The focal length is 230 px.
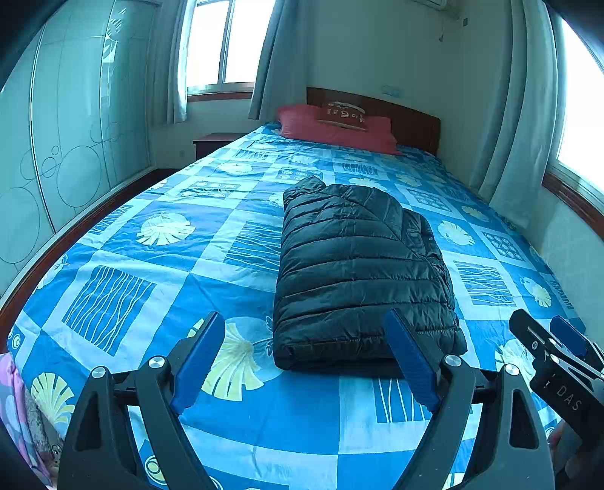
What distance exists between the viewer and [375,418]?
0.199 metres

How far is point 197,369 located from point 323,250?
0.241 metres

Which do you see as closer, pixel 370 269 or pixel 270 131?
pixel 370 269

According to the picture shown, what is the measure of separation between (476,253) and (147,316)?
73.8cm

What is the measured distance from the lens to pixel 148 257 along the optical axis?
34.7 centimetres

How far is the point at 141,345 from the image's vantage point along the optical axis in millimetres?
223

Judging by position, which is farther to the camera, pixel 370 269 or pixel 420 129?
pixel 420 129

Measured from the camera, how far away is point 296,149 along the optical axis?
106.5 centimetres

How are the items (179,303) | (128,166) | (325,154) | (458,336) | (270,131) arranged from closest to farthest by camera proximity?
1. (458,336)
2. (179,303)
3. (325,154)
4. (270,131)
5. (128,166)

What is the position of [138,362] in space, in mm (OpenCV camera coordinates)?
(-199, 133, 203)

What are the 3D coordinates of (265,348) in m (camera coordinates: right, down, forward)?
(-0.047, 0.117, 0.264)

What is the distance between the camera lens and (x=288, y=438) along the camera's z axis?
17.6 centimetres

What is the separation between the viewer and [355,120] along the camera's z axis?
4.281ft

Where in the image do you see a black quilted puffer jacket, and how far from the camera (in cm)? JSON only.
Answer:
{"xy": [359, 275], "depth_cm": 26.3}

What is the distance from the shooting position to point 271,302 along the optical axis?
0.322 metres

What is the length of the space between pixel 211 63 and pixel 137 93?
769 millimetres

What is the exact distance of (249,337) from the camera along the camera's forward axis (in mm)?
271

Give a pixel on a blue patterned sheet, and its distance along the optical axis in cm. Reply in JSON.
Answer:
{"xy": [151, 287], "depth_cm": 29.9}

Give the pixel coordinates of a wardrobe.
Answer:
(57,151)

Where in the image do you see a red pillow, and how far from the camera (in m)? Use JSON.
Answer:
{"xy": [332, 128], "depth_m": 1.309}

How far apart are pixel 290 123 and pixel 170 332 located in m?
1.442
